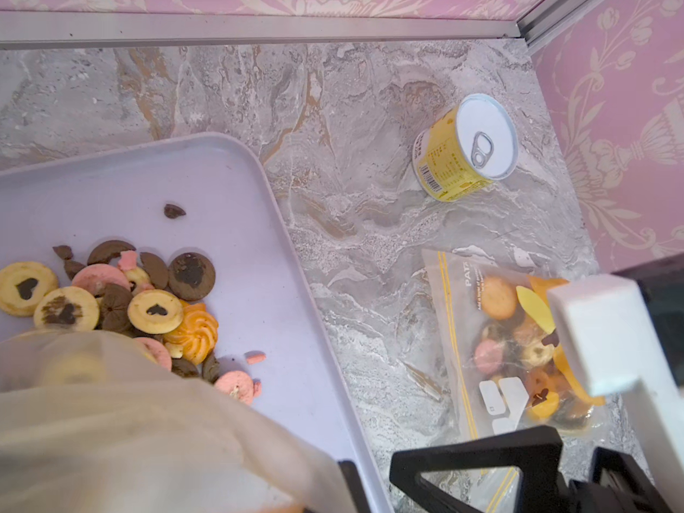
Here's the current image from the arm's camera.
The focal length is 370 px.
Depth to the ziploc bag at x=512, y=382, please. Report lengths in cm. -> Around 34 centimeters.
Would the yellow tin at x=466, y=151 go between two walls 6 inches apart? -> yes
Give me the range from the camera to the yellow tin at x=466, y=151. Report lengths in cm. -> Maybe 31 centimeters.
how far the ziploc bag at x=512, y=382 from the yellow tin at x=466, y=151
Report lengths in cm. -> About 20 centimeters, straight-line.
